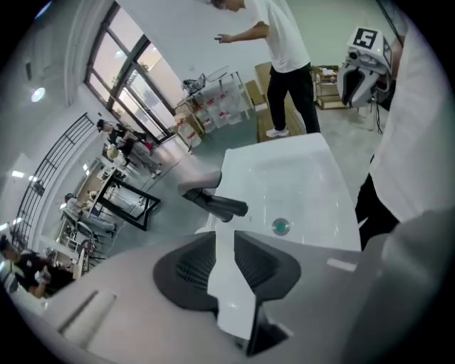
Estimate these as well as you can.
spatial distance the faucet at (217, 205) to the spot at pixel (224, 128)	188cm
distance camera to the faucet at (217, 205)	22cm
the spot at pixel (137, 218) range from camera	129cm
